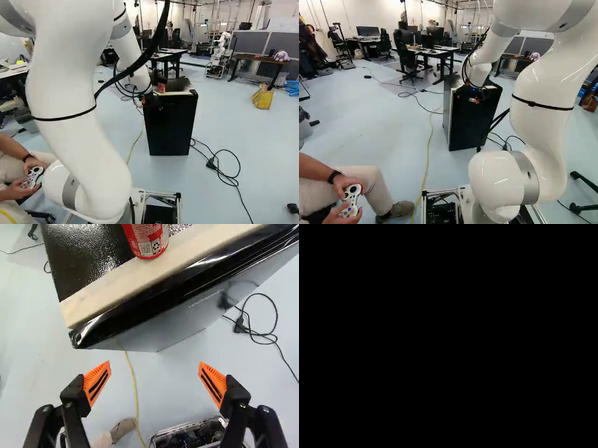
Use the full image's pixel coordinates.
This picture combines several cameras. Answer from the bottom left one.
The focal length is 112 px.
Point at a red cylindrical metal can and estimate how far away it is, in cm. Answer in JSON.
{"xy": [147, 237], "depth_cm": 13.2}
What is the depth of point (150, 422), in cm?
89.4
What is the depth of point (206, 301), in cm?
23.4
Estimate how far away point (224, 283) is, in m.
0.18
